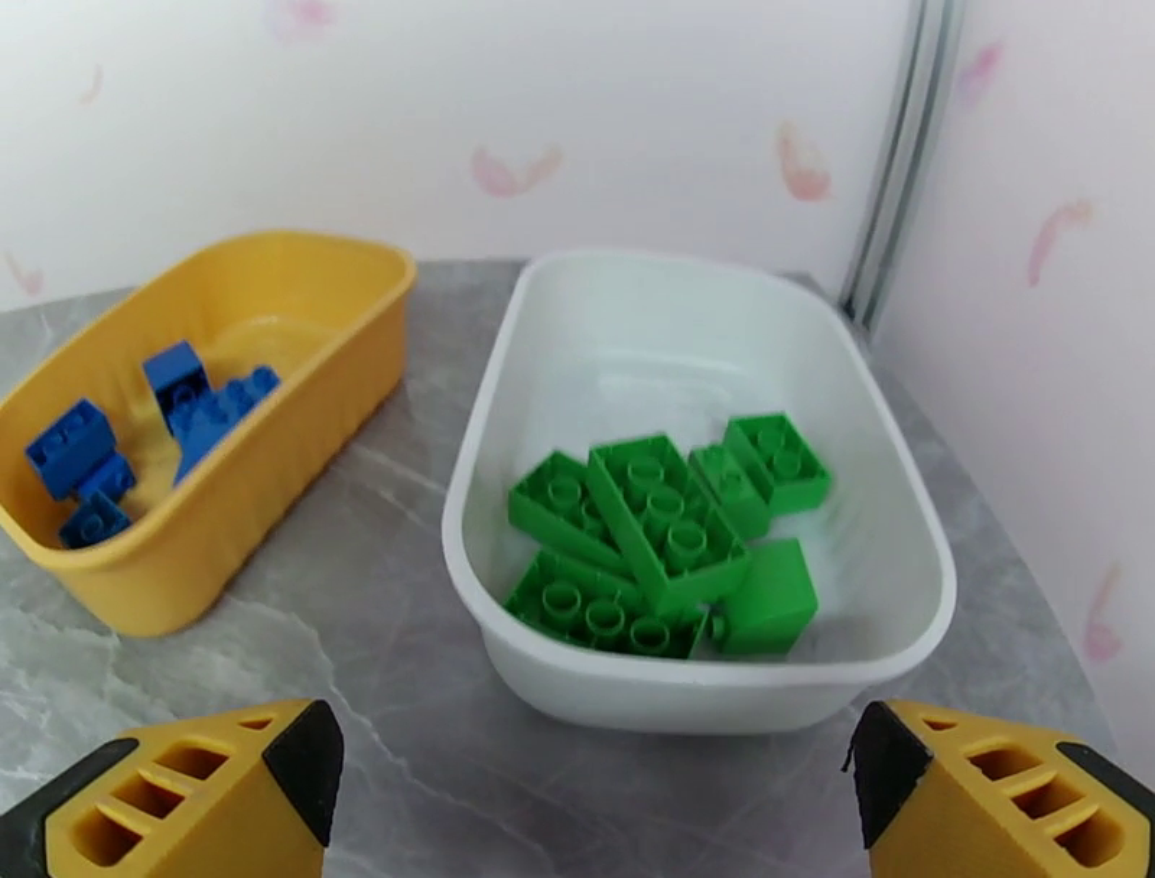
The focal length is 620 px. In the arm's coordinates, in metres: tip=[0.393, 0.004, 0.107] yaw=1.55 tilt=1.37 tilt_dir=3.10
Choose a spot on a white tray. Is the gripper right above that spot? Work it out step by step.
White tray: pixel (693, 701)
Where the gripper would land: (565, 858)
Offset right in the image ≈ 0.030 m
Offset up in the image ≈ 0.036 m
Image right, in the arm's axes = (cos(yaw), sin(yaw)) = (cos(1.55), sin(1.55)) = (0.021, 1.000)
Image up, in the arm's axes = (-sin(yaw), cos(yaw)) = (-1.000, 0.021)
Move = offset right × image right + offset up × image up = 0.030 × (0.021, 1.000) + 0.036 × (-1.000, 0.021) = (-0.035, 0.031) m
New position = tip + move = (0.393, 0.004) + (-0.035, 0.031) = (0.358, 0.035) m
Length of the move = √((-0.035)² + 0.031²) = 0.047 m
Lined up (within 0.02 m)? 0.047 ≥ 0.02, so no
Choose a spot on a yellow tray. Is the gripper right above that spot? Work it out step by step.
Yellow tray: pixel (312, 406)
Where the gripper would land: (565, 858)
Offset right in the image ≈ -0.109 m
Offset up in the image ≈ 0.144 m
Image right, in the arm's axes = (cos(yaw), sin(yaw)) = (cos(1.55), sin(1.55)) = (0.021, 1.000)
Image up, in the arm's axes = (-sin(yaw), cos(yaw)) = (-1.000, 0.021)
Move = offset right × image right + offset up × image up = -0.109 × (0.021, 1.000) + 0.144 × (-1.000, 0.021) = (-0.146, -0.106) m
New position = tip + move = (0.393, 0.004) + (-0.146, -0.106) = (0.247, -0.102) m
Length of the move = √((-0.146)² + (-0.106)²) = 0.180 m
Lined up (within 0.02 m)? 0.180 ≥ 0.02, so no
